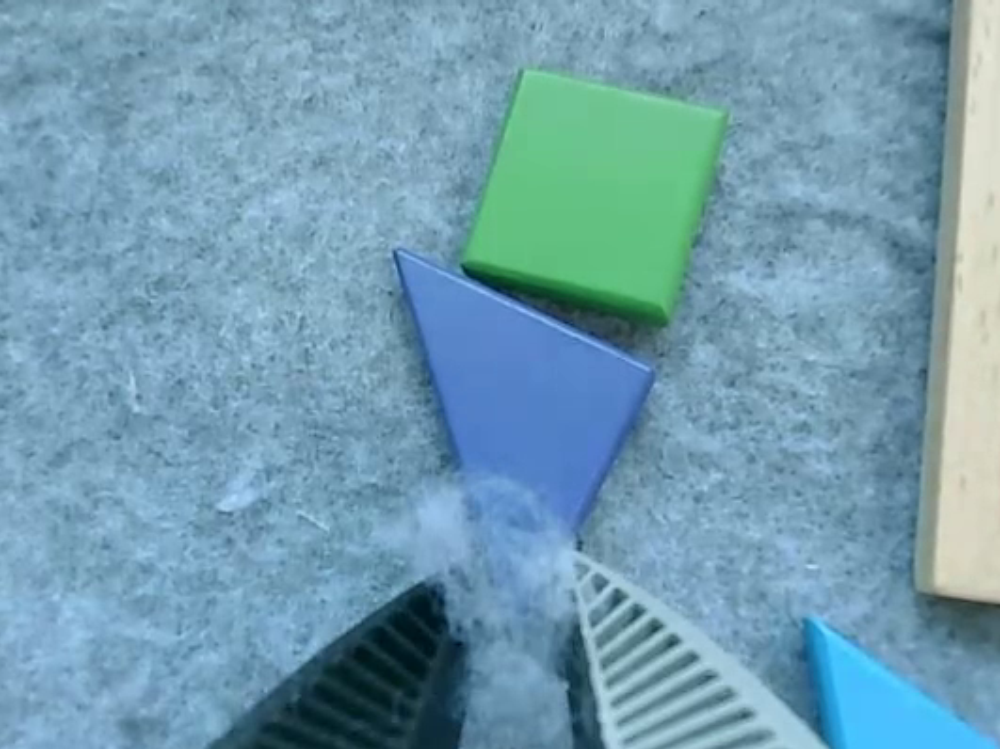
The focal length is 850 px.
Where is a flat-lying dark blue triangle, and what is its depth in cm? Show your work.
Position in the image: (522, 388)
Endpoints: (455, 455), (529, 308)
Span in pixels = sqrt((529 - 455)**2 + (455 - 308)**2) = 165 px
True span ~ 2.5 cm
Depth = focal length * true span / span in pixels = 850 * 2.5 / 165 = 12.9 cm
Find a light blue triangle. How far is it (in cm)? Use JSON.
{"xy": [906, 744], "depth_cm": 11.8}
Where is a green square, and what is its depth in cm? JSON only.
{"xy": [596, 192], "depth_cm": 13.3}
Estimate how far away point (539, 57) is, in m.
0.148
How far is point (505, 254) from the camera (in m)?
0.133
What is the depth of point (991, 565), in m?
0.121
